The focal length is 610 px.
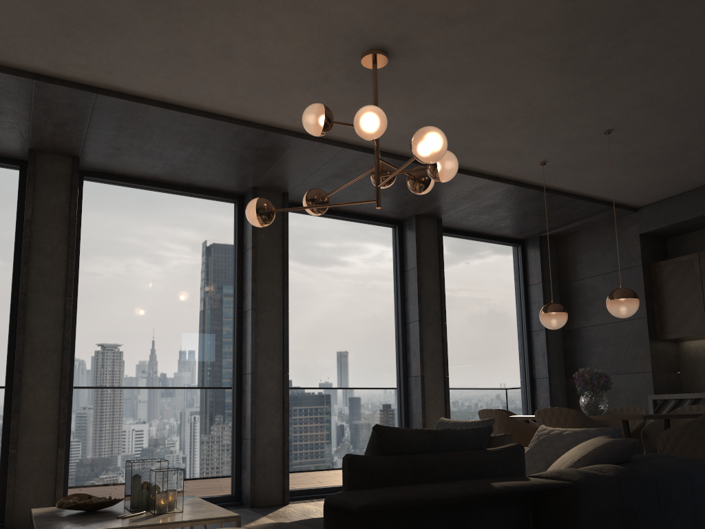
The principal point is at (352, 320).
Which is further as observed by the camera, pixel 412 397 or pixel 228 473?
pixel 412 397

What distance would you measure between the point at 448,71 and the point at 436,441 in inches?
111

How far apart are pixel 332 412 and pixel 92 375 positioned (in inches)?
92.4

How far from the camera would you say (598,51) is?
152 inches

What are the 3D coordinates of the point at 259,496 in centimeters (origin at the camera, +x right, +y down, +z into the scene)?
(-84, 160, 552)

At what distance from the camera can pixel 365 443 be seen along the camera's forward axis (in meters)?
6.43

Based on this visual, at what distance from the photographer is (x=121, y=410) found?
531 cm

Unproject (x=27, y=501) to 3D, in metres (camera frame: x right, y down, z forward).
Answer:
(-2.48, 1.38, 4.64)

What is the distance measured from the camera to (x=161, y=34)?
3590 mm

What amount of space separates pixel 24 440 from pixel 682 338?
6.44 m

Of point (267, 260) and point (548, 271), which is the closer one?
point (267, 260)

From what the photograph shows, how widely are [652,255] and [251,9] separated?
5399 mm

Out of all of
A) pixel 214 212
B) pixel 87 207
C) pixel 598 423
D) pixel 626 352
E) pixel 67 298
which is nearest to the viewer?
pixel 598 423

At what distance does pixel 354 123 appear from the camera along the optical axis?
3.38 metres

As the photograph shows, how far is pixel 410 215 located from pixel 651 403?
3290mm

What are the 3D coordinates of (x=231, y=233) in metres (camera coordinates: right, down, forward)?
(-1.20, -0.86, 6.03)

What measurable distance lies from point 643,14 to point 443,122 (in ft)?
5.24

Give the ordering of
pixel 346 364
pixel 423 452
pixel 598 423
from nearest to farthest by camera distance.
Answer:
pixel 423 452 → pixel 598 423 → pixel 346 364

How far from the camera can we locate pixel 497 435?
11.7ft

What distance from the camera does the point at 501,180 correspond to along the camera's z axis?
19.4 ft

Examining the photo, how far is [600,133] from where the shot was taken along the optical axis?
5.01 meters

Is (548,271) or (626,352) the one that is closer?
(626,352)

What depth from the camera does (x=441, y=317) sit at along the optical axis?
6.82 metres
